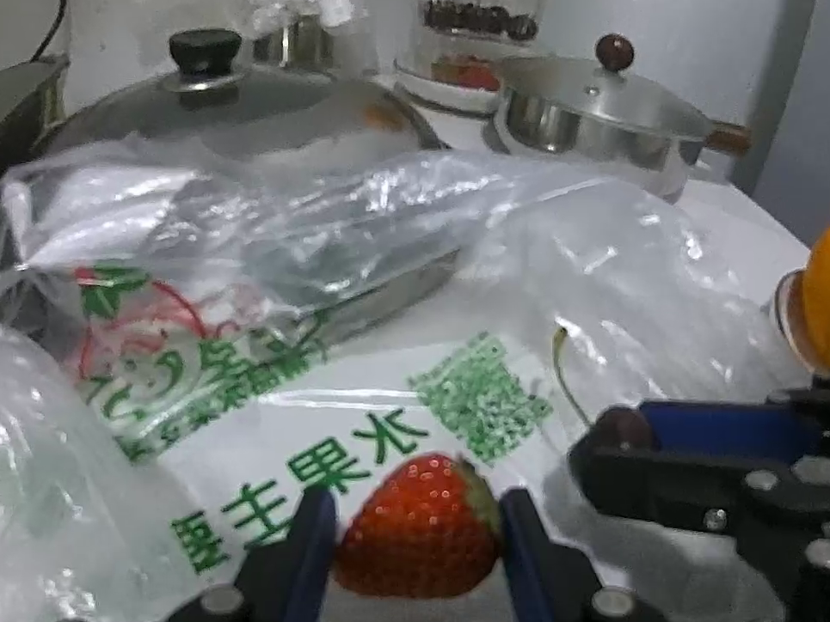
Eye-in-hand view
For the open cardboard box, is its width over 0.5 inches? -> I can't spot any open cardboard box.
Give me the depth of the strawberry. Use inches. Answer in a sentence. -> Along the camera's viewing axis, the strawberry is 4.0 inches out.
